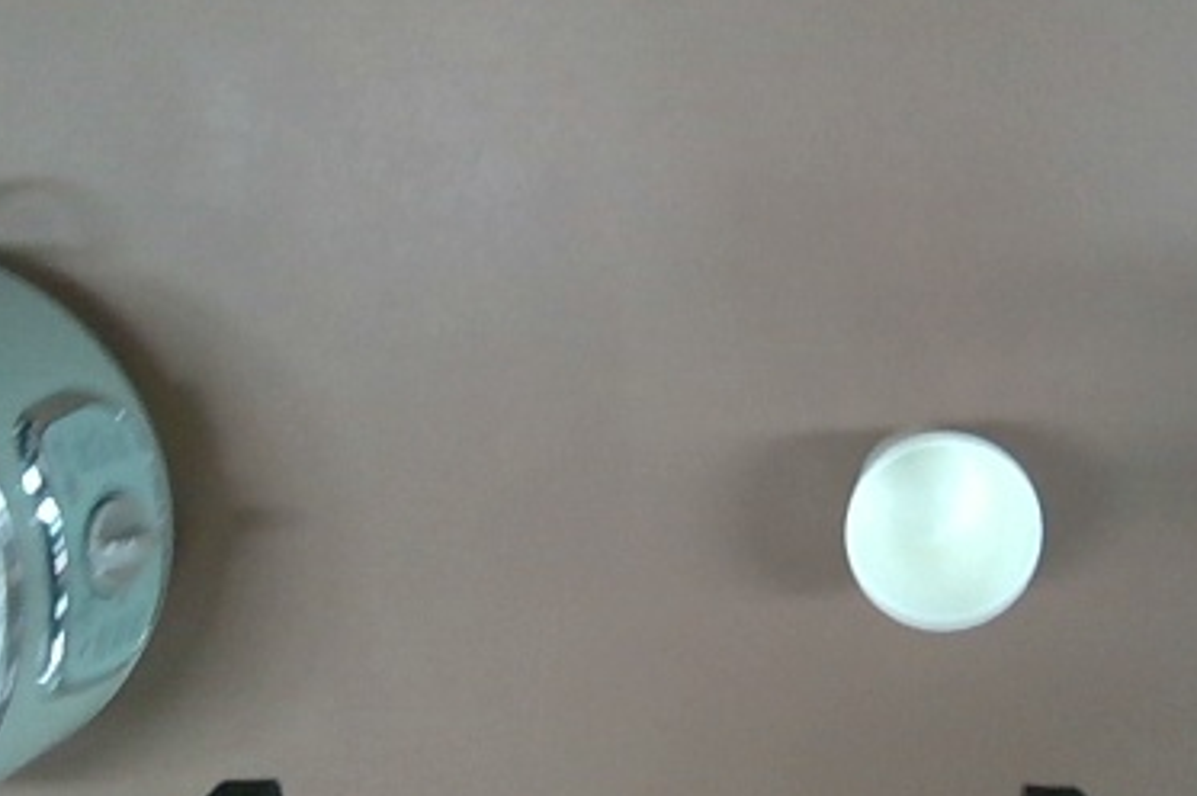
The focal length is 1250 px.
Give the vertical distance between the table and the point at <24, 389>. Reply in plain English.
Measured up from the table, the point at <24, 389> is at 3.7 inches.
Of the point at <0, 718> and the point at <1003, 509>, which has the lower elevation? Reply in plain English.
The one that's lower is the point at <1003, 509>.
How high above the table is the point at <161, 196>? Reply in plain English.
The point at <161, 196> is 0.0 inches above the table.
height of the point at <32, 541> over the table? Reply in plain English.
Relative to the table, the height of the point at <32, 541> is 4.9 inches.
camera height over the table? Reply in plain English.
The camera is 22.3 inches above the table.
